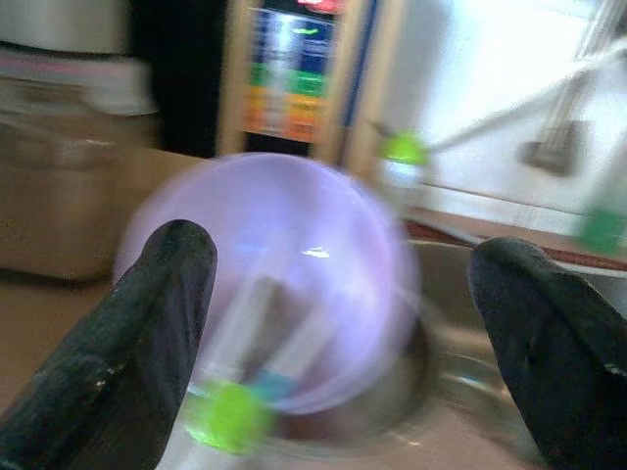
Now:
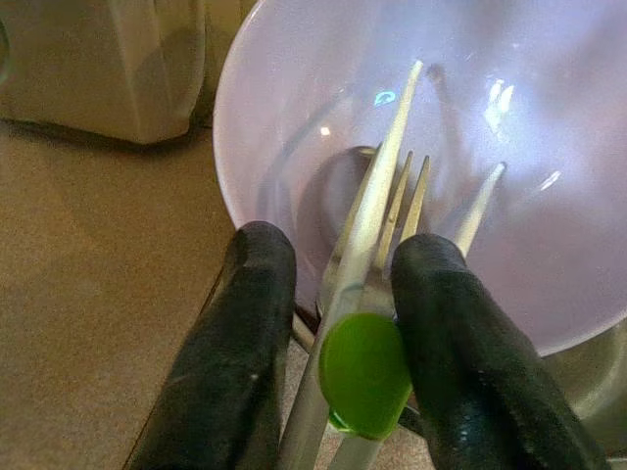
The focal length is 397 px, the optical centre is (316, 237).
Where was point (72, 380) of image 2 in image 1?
hidden
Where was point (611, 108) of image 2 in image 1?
[365, 247]
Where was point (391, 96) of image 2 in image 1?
[247, 240]
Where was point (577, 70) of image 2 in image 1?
[347, 226]
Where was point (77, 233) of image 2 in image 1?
[12, 339]
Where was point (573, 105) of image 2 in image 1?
[348, 245]
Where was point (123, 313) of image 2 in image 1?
hidden
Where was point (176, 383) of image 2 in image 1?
on the gripper
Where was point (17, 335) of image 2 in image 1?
out of view
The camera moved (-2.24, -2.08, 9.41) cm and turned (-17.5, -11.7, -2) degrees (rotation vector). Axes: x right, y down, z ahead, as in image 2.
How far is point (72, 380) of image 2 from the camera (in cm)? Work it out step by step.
In image 1: hidden, so can't triangulate
Estimated depth ≈ 12.7 cm
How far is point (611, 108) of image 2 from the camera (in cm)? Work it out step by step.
In image 1: (365, 247)
Lens distortion: small
Corrected for the turn = (365, 247) rotated by (17.5, 11.7, 2) degrees = (457, 123)
Parallax in x = 457 - 611 = -154 px
Pixels from centre = 457 - 316 = 141 px
Depth = (focal length × move right - pixels from centre × move ahead) / parallax = (397 × (-2.24) - 141 × 9.41) / (-154) = (-889.28 - 1326.81) / (-154) = -2216.09 / (-154) = 14.4 cm
